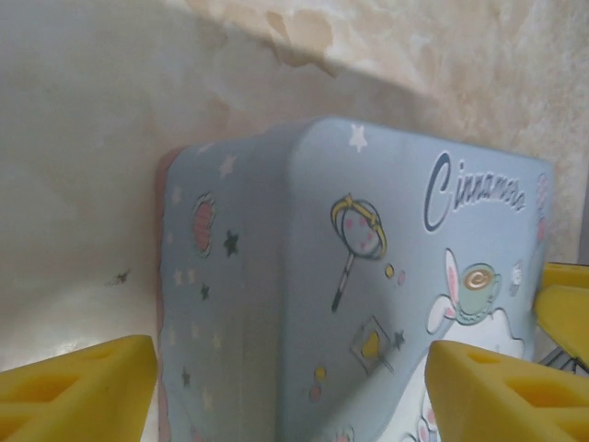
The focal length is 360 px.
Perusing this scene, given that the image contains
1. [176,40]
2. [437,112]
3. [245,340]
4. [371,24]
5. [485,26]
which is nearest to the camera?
[245,340]

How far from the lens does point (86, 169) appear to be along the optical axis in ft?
0.369

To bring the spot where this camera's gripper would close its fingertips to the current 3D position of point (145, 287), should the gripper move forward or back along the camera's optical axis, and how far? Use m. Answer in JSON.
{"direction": "forward", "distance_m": 0.035}

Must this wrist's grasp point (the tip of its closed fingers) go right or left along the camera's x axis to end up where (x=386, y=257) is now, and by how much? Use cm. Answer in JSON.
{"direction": "right", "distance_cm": 2.4}

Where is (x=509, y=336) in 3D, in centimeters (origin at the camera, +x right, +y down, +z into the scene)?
(9.7, 4.9, 15.8)

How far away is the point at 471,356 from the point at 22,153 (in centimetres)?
12.9

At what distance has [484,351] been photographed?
0.270 feet

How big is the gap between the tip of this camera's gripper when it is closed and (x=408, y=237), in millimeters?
44

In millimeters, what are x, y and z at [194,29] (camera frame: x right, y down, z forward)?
(-34, -71, 130)

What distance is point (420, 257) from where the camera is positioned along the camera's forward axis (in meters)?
0.102

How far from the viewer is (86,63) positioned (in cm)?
10.9

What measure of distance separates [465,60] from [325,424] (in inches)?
10.68

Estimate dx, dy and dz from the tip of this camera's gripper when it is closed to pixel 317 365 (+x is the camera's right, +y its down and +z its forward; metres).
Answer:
(0.006, -0.003, -0.015)

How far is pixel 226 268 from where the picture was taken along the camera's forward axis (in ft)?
0.294

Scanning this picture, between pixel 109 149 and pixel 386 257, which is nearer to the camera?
pixel 386 257

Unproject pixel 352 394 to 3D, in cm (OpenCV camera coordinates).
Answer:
(1.6, 4.2, 8.8)

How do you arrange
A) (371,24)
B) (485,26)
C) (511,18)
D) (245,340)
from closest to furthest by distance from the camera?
(245,340) → (371,24) → (485,26) → (511,18)

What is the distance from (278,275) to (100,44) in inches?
3.74

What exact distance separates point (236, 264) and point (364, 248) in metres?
0.031

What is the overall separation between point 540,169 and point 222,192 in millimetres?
148

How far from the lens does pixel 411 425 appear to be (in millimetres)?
110

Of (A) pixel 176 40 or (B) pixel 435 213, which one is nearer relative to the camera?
(B) pixel 435 213

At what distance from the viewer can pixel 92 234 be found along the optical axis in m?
0.116

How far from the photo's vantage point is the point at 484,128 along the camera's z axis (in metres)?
0.294

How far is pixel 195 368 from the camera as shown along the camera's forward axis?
0.105 m

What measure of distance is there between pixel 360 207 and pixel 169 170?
0.236ft

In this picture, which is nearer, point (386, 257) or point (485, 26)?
point (386, 257)
